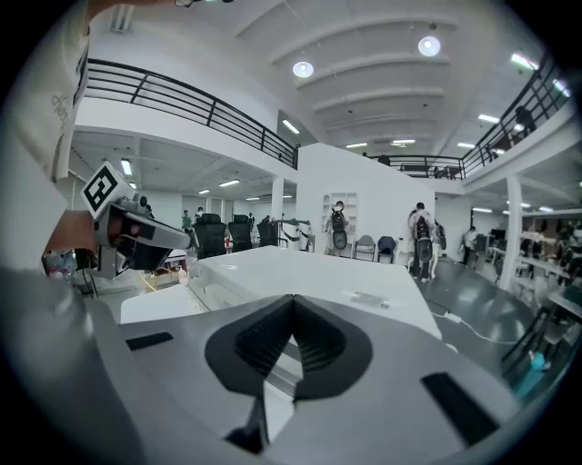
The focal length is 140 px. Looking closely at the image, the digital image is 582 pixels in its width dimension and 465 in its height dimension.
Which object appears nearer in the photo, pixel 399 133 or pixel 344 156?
pixel 344 156

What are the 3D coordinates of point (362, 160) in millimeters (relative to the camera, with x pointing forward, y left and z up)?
(3215, -1855, 1867)

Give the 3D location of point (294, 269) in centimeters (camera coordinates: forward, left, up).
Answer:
(26.7, -0.3, -7.8)

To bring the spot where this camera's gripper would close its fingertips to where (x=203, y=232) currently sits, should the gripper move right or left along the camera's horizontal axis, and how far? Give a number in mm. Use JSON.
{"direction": "left", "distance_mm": 1380}

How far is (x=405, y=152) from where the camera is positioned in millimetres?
5433

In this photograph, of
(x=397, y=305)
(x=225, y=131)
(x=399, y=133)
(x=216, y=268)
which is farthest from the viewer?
(x=399, y=133)

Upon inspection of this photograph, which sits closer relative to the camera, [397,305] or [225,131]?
[397,305]

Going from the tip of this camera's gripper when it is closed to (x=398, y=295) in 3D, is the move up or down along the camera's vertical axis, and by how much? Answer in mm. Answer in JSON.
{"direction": "down", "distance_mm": 37}

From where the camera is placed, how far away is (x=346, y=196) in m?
3.433

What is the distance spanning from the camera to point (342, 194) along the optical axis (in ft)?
11.419

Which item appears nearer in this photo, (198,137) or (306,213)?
(198,137)

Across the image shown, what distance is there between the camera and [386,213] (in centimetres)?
300.4

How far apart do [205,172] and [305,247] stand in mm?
3653

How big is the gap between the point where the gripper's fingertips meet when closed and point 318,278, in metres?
0.132

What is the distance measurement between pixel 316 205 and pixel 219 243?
278.3 cm

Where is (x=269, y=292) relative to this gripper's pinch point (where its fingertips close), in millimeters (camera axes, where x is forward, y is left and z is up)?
(67, 24, -32)

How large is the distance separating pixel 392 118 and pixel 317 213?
5398 mm

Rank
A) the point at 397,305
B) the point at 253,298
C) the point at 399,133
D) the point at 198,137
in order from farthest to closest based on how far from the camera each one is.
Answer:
the point at 399,133
the point at 198,137
the point at 253,298
the point at 397,305

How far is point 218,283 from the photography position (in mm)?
227

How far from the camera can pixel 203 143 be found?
1999mm

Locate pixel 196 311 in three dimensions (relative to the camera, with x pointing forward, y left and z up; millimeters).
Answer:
(419, 369, -312)

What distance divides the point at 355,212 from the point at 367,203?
38.6cm

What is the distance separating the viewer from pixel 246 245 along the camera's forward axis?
2.528 metres

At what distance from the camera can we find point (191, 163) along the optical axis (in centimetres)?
302.4

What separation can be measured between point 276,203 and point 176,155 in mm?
2867

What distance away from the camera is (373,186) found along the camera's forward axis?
3.118m

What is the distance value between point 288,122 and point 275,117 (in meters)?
1.181
